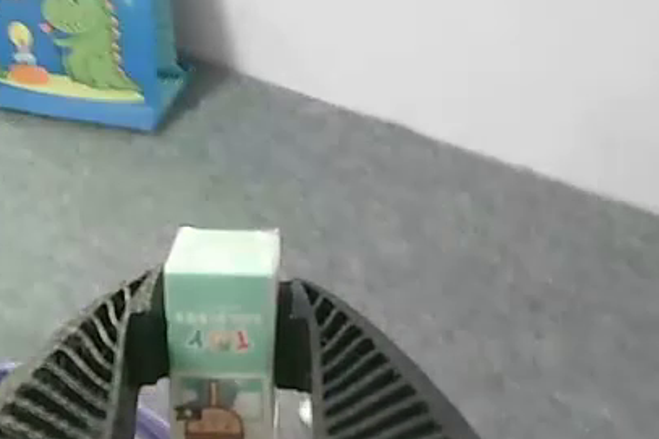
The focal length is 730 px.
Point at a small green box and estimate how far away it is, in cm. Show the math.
Location: (221, 328)
Opposite edges: (170, 394), (272, 397)
Size in the image = √((272 − 170)² + (397 − 394)²) = 102 px
Actual size ≈ 1.8 cm
Distance = focal length × actual size / size in the image = 730 × 1.8 / 102 = 12.9 cm
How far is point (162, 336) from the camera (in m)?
0.127
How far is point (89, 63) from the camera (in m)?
0.660
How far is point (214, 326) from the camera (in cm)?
12.7
